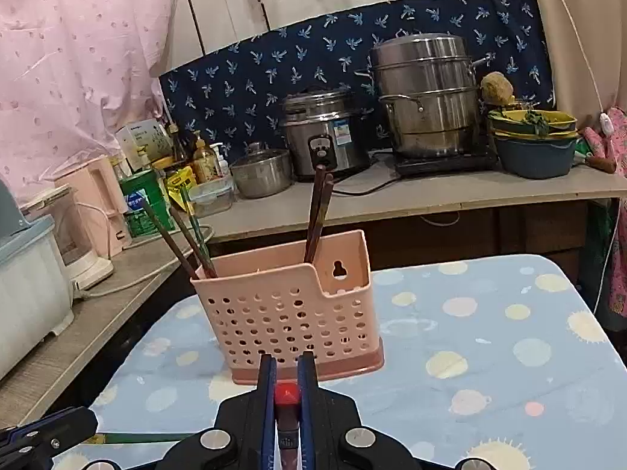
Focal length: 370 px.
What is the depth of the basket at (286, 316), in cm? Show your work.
Actual span ~ 17.8 cm
Edge pixels: (213, 328), (372, 299)
Span in pixels = sqrt((372 - 213)**2 + (328 - 299)**2) = 162 px
Distance = focal length * actual span / span in pixels = 370 * 17.8 / 162 = 40.7 cm
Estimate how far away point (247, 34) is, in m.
1.227
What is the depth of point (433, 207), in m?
0.722
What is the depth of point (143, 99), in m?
1.224
